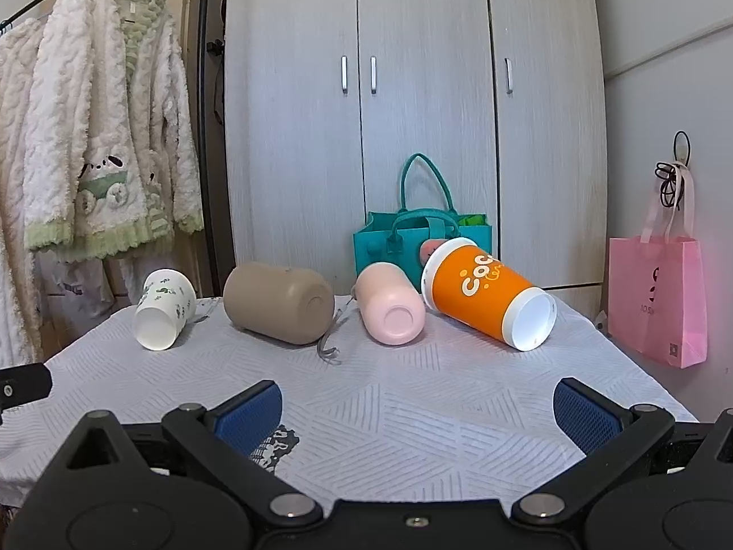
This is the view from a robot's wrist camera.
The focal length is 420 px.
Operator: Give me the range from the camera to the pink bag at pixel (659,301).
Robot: roughly 80.1 centimetres
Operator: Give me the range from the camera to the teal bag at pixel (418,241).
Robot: roughly 87.1 centimetres
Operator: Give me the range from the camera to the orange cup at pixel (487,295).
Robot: roughly 38.8 centimetres
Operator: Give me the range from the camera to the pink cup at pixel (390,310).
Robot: roughly 38.3 centimetres
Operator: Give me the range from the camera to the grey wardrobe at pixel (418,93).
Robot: roughly 98.2 centimetres
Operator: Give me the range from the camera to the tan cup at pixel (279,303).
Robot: roughly 37.5 centimetres
